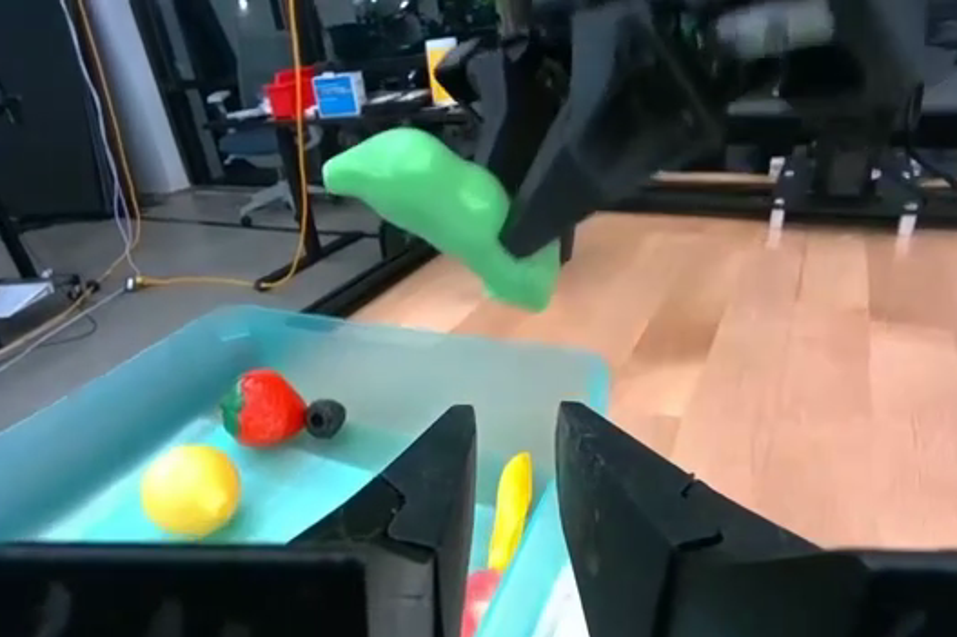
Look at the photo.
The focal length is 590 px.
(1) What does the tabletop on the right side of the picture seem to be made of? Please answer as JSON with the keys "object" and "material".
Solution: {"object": "tabletop", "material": "wood"}
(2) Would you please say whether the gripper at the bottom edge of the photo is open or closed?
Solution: The gripper is open, with a gap between its two black fingers.
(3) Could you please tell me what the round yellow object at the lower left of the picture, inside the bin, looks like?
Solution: It looks like a toy lemon.
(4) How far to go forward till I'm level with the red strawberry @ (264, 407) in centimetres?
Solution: 20.0 centimetres.
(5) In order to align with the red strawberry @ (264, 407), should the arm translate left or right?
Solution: Left.
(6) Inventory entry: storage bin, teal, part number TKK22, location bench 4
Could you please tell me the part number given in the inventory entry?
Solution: The part number is TKK22.
